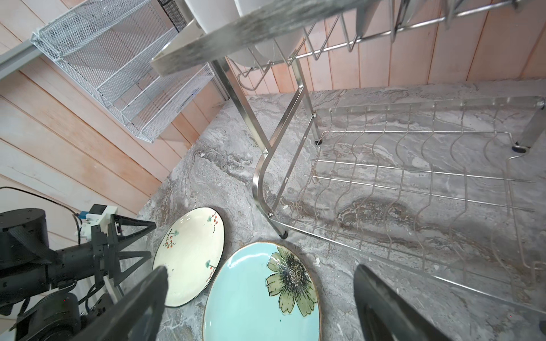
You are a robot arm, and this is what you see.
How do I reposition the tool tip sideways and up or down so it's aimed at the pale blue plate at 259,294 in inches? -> Just 0.2 in left and 9.3 in down.
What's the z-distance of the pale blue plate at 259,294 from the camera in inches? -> About 12.8 in.
